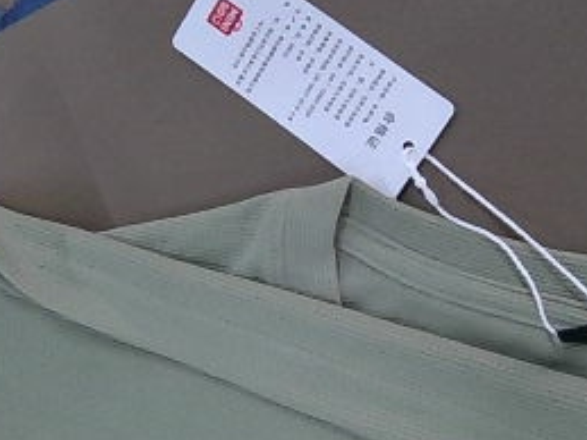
What's the depth to point 436,48? A rough figure will do.
=> 348 mm
Depth of point 413,271 from the viewer? A rough figure will do.
=> 355 mm
What's the range from the camera to point 259,146? A rough figure will do.
=> 370 mm
If I'm looking through this camera, how far away is point 23,314? A rough figure will do.
=> 404 mm
Depth to point 150,320, please. A rough figure will do.
=> 384 mm
